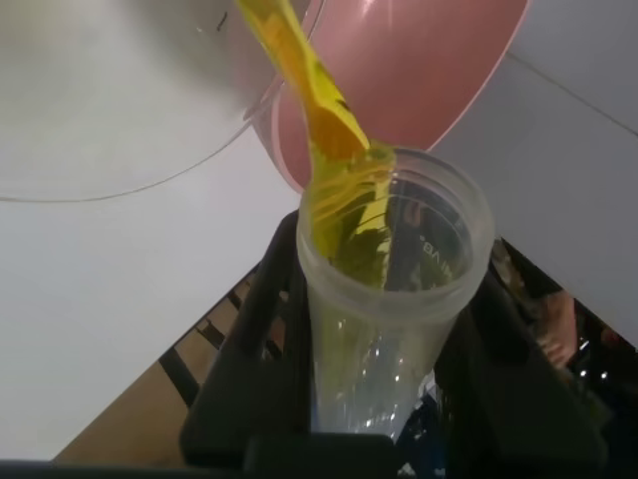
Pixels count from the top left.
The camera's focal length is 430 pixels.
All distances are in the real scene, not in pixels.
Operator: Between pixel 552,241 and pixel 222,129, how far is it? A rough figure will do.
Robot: approx 379 millimetres
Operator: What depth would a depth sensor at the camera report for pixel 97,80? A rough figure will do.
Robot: The depth is 174 millimetres.
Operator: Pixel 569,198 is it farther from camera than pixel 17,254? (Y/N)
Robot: Y
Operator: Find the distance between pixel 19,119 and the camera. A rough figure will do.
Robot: Depth: 165 millimetres.
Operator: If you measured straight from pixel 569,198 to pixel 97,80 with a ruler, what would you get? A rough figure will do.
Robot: approx 410 millimetres
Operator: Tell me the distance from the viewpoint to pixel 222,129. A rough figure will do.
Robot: Around 238 millimetres.
